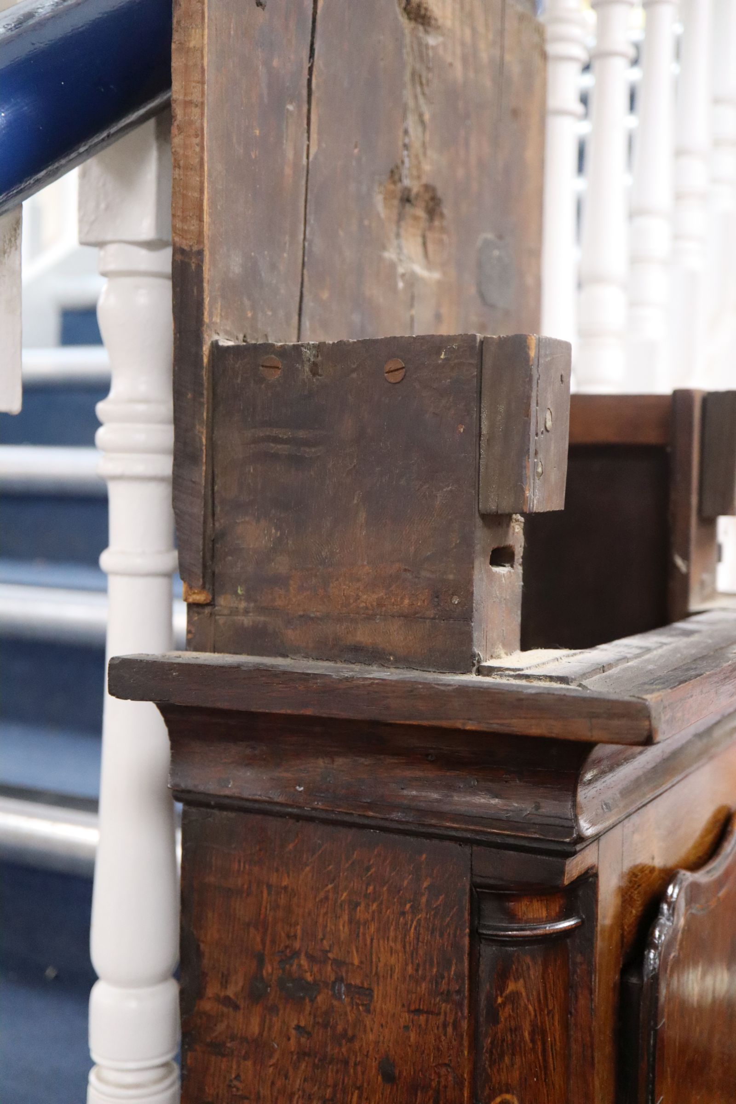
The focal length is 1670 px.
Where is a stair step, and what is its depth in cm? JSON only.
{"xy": [66, 367], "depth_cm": 157.0}
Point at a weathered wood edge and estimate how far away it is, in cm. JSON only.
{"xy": [377, 697], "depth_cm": 81.6}
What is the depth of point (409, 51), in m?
1.098
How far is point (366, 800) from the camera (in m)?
0.847
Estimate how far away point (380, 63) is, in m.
1.060
